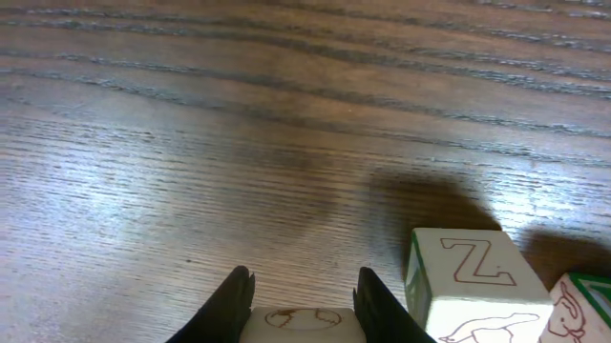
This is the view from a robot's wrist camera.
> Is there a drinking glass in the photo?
No, there is no drinking glass in view.
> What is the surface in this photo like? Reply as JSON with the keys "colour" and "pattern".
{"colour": "brown", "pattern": "streaky grain lines"}
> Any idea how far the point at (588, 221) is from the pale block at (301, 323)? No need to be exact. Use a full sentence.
Taking depth into account, the point at (588, 221) and the pale block at (301, 323) are 10 cm apart.
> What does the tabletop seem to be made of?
It seems to be made of wood, with a dark visible grain.
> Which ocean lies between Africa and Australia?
The Indian Ocean lies between Africa and Australia.
